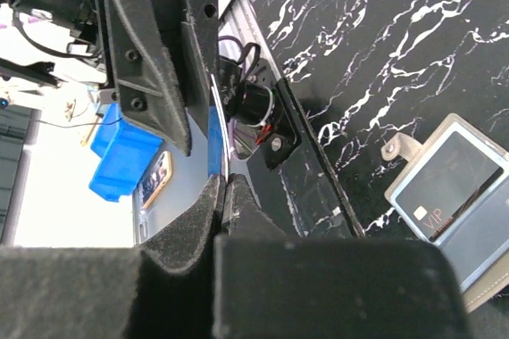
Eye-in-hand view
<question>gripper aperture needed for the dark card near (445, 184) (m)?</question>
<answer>0.049m</answer>
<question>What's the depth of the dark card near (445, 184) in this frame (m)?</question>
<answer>0.329m</answer>
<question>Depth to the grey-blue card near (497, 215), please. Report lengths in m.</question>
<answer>0.273m</answer>
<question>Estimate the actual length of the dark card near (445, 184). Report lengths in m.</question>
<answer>0.082m</answer>
